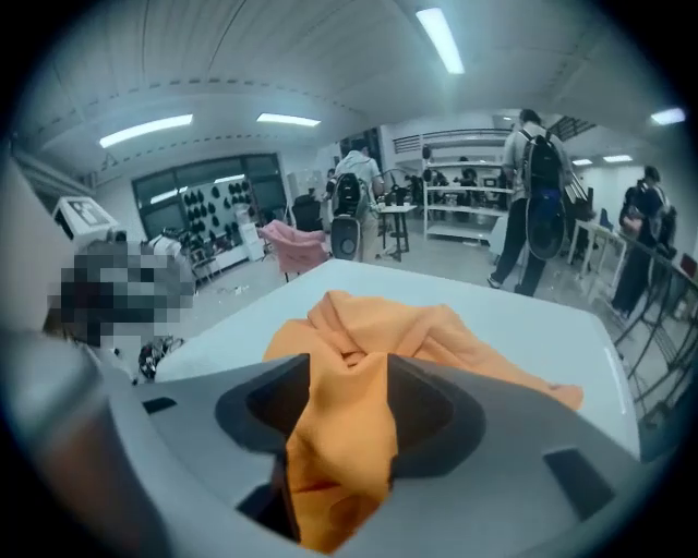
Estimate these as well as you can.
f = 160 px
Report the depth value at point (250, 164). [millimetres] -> 3314 millimetres
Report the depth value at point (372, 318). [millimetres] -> 189 millimetres
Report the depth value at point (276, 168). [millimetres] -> 3818 millimetres
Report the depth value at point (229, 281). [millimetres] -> 2636 millimetres
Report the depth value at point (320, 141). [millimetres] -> 3752 millimetres
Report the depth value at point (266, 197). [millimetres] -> 3850 millimetres
